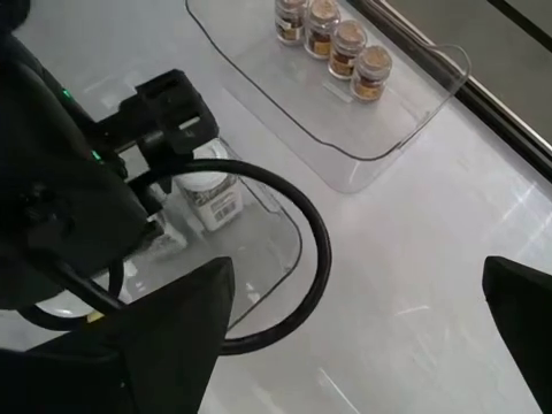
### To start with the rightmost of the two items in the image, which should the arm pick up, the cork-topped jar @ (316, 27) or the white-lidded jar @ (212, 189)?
The cork-topped jar

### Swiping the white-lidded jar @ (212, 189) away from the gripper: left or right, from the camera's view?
Left

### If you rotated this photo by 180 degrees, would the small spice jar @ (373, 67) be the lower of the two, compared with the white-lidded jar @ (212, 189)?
Yes

